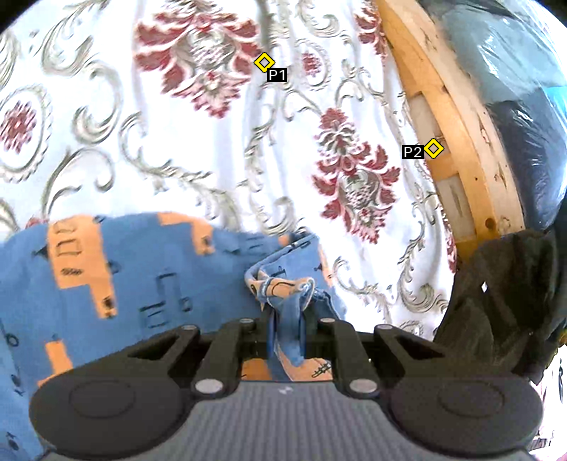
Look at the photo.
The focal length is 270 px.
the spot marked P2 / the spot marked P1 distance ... 16.2 in.
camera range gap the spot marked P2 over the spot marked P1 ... 8.8 in.
